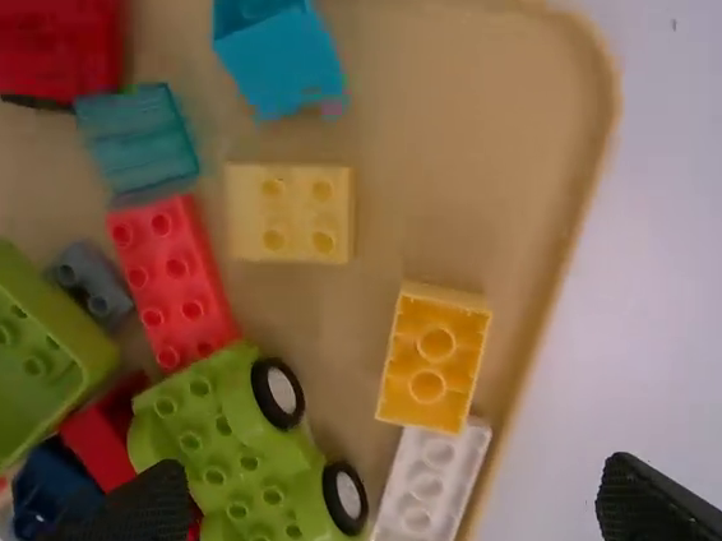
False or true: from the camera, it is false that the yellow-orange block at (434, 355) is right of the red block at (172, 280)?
False
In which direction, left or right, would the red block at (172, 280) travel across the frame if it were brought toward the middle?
Right
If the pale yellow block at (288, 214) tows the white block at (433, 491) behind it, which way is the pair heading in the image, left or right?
Left
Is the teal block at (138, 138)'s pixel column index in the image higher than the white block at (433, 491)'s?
No
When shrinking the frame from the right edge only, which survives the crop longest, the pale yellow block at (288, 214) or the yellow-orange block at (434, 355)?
The pale yellow block
